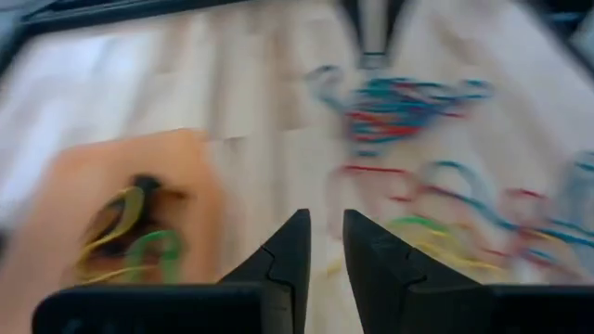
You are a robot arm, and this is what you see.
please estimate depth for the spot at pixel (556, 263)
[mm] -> About 215 millimetres
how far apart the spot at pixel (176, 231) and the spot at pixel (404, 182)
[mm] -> About 204 millimetres
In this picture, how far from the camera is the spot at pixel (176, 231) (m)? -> About 0.261 metres
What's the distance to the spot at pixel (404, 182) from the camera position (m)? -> About 0.266 metres
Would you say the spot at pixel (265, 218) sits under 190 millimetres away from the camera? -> No
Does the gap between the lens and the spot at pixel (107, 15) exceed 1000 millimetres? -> No
